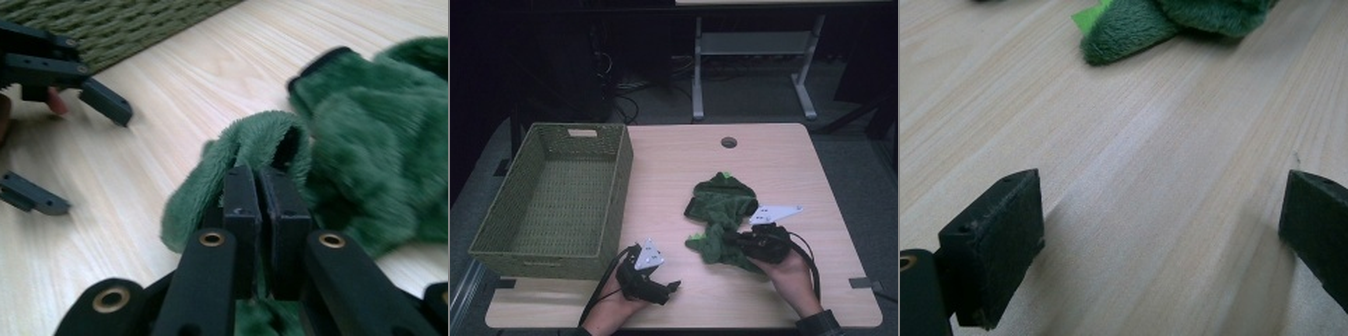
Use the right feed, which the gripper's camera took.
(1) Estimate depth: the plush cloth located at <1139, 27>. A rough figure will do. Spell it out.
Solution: Thirteen centimetres.
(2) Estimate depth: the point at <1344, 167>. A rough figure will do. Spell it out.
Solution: Eleven centimetres.
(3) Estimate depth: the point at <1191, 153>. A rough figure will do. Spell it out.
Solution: Twelve centimetres.
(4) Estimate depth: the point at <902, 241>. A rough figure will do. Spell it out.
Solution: Ten centimetres.
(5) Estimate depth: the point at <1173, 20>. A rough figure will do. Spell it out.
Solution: Fourteen centimetres.
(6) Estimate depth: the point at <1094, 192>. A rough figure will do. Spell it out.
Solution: Eleven centimetres.
